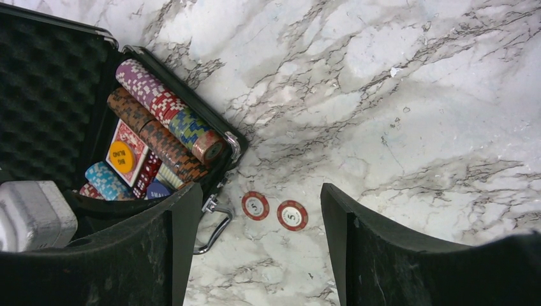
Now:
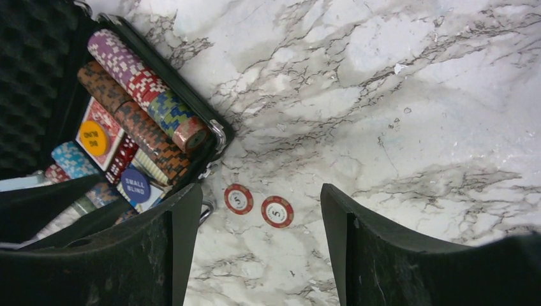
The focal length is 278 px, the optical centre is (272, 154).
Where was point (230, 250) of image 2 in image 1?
[250, 256]
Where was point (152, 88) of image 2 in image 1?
[172, 107]
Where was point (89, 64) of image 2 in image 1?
[117, 90]
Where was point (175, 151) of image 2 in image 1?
[194, 163]
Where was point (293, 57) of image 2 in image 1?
[297, 70]
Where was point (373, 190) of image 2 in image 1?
[381, 188]
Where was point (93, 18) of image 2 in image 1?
[120, 50]
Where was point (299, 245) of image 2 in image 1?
[315, 246]
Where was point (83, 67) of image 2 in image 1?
[112, 93]
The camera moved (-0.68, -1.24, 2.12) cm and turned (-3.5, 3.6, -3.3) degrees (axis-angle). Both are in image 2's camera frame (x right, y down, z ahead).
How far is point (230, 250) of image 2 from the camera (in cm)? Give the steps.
Match in image 1: (250, 256)
Lens distortion: small
With the camera's turn undone = (250, 256) rotated by (3.5, -3.6, 3.3) degrees = (228, 236)
Shift in y = 236 − 250 = -14 px
Pixels from centre = 236 − 154 = 82 px
Depth = (focal length × move down − pixels from centre × move ahead) ÷ shift = (278 × (-1.24) − 82 × 2.12) ÷ (-14) = (-344.72 − 173.84) ÷ (-14) = -518.56 ÷ (-14) = 37.0 cm
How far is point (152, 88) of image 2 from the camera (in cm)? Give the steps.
Match in image 1: (172, 107)
Lens distortion: small
With the camera's turn undone = (172, 107) rotated by (3.5, -3.6, 3.3) degrees = (154, 81)
Shift in y = 81 − 88 = -7 px, too small to triangulate
Depth by eye ≈ 29.4 cm
